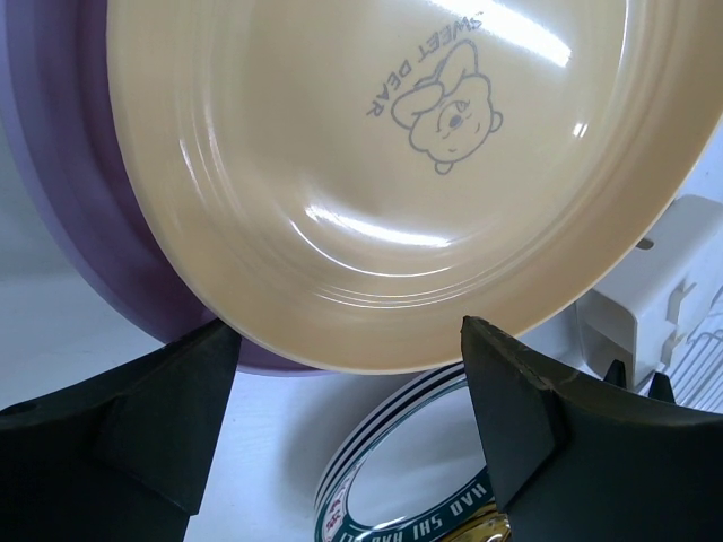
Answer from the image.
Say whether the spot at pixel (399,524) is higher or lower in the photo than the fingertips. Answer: lower
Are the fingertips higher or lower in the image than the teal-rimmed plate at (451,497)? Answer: higher
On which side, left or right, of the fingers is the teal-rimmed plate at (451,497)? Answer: right
